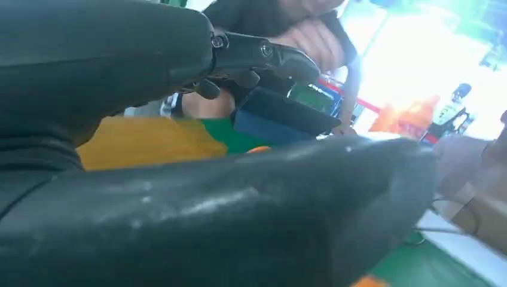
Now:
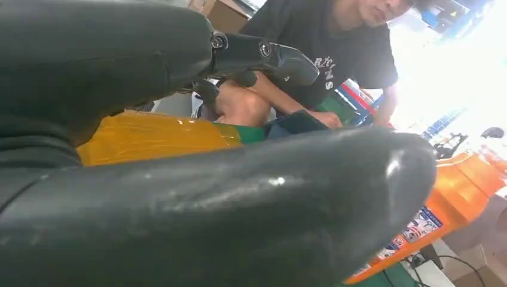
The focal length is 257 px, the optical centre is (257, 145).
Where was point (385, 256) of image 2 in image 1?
hidden
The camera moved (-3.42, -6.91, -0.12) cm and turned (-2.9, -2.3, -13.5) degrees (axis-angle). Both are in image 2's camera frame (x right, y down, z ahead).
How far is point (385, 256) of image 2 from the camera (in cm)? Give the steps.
Same point in image 1: hidden, so can't triangulate
Depth ≈ 38.0 cm
